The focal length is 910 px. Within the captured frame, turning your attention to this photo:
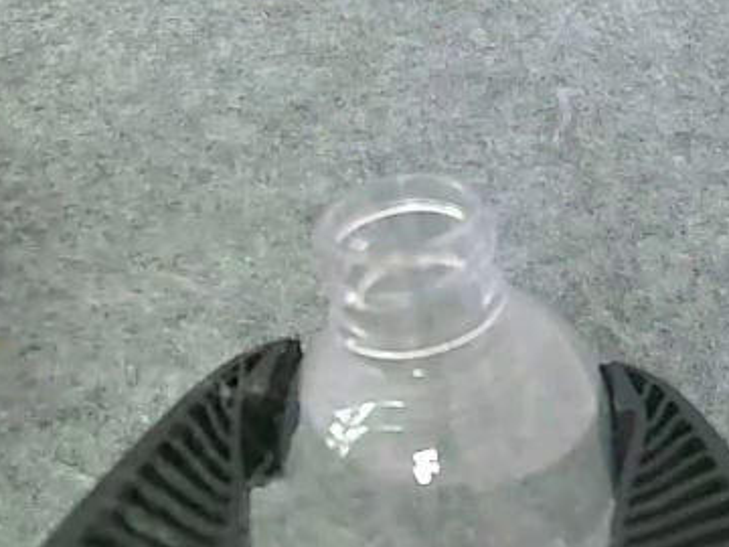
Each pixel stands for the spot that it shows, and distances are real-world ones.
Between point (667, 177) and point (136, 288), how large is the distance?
20.2 cm

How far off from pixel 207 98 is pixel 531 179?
0.134m

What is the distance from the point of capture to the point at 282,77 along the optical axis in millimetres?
377

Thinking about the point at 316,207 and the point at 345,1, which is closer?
the point at 316,207

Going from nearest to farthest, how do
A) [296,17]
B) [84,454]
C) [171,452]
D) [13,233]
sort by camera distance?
1. [171,452]
2. [84,454]
3. [13,233]
4. [296,17]

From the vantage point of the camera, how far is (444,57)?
382 mm

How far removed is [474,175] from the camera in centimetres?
34.9

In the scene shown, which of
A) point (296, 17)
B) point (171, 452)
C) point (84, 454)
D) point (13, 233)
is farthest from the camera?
point (296, 17)

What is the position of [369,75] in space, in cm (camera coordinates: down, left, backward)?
(-8.2, -0.2, -37.7)

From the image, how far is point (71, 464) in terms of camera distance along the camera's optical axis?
0.973ft

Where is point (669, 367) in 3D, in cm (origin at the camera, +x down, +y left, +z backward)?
(3.2, -10.4, -30.5)

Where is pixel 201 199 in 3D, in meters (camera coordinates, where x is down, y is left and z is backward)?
(-0.028, 0.060, -0.347)

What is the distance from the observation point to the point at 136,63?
38.3 centimetres

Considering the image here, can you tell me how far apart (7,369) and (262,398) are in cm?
21.6

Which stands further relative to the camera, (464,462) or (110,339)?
(110,339)

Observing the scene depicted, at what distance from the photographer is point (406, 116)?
365mm

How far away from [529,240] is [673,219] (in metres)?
0.057

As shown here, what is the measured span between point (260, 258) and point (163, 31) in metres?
0.123

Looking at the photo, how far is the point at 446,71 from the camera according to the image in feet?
1.238

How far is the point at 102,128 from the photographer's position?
1.201ft

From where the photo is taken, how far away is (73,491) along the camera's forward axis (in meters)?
0.292

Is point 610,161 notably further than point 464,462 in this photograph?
Yes

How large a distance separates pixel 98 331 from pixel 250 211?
6.7cm
